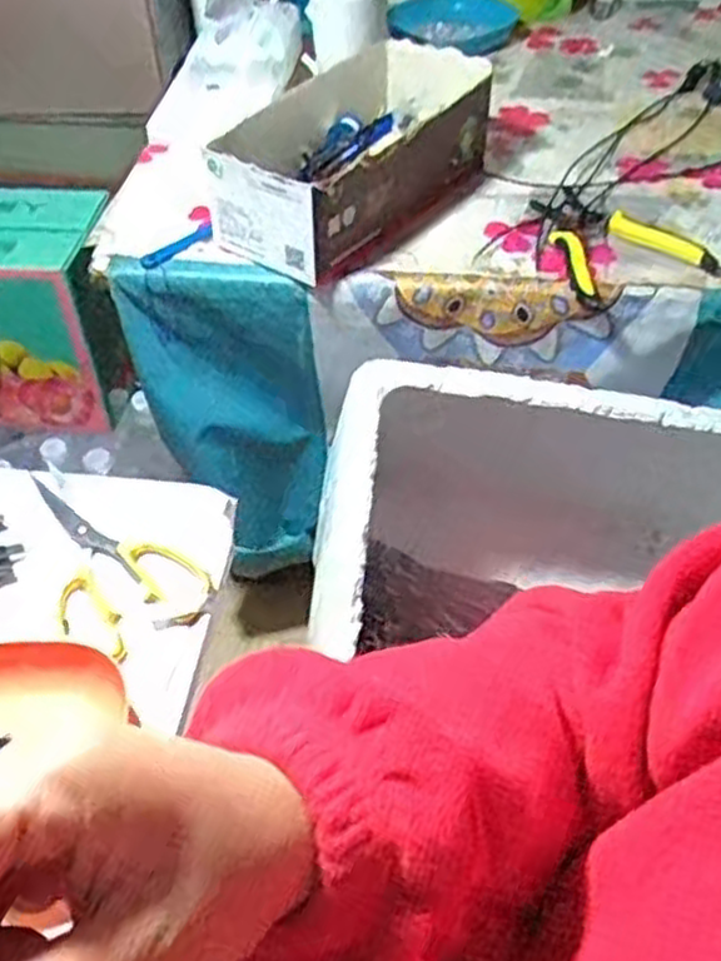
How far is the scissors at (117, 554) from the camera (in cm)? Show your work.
Edge pixels: (34, 485), (216, 585)
Real size parallel to the image plane ≈ 13.8 cm
Size in the image = sqrt((216 - 34)^2 + (585 - 485)^2) = 208 px
Focal length ≈ 910 px
Depth = focal length * real size / size in the image = 910 * 13.8 / 208 = 60.4 cm
